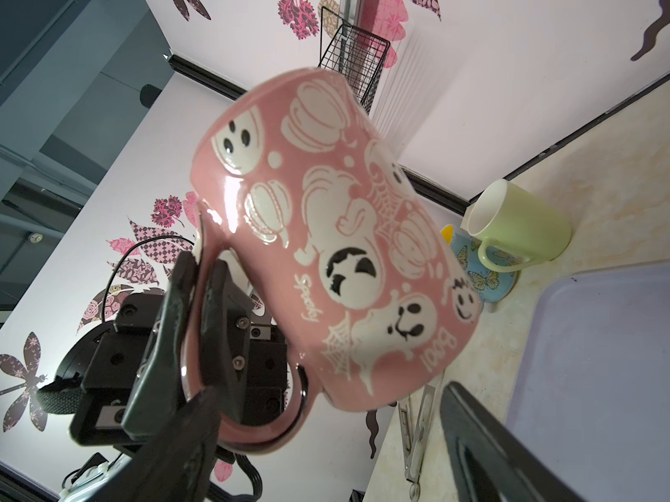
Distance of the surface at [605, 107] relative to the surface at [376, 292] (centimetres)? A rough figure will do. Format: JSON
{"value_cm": 56}
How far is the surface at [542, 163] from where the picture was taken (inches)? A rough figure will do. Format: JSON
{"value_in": 21}
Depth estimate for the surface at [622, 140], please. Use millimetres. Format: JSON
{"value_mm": 365}
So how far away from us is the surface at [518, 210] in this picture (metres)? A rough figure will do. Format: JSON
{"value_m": 0.37}
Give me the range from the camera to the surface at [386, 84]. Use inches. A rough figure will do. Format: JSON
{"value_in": 24}
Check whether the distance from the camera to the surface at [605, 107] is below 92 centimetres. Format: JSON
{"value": true}
